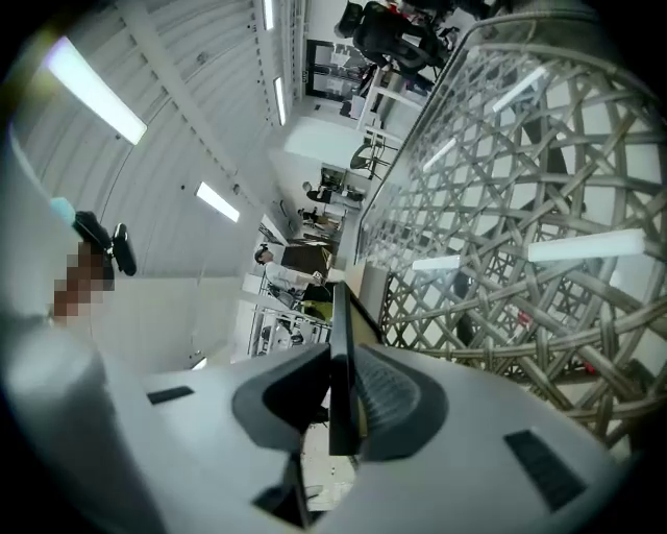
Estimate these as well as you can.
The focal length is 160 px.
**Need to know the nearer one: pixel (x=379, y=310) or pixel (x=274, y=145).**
Pixel (x=379, y=310).

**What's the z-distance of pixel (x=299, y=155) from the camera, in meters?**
3.34 m.

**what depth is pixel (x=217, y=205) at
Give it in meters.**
1.91 m.

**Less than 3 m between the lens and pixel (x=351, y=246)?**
Nope.

